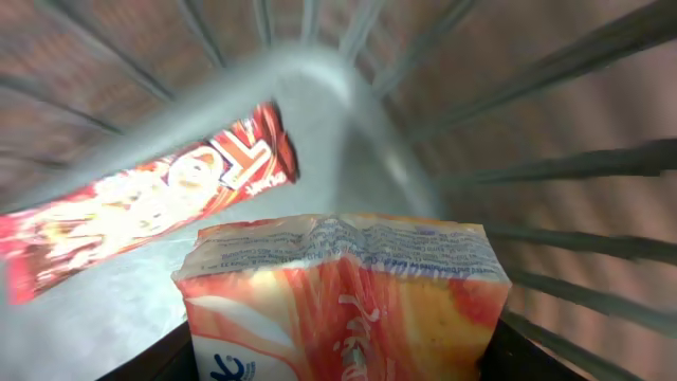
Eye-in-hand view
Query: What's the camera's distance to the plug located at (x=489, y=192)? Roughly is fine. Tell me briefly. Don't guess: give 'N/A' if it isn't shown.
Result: N/A
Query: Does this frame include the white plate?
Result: No.
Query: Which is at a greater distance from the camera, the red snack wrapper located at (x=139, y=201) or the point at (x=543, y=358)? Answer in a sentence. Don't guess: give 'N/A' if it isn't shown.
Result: In this photo, of the red snack wrapper located at (x=139, y=201) and the point at (x=543, y=358), the more distant one is the red snack wrapper located at (x=139, y=201).
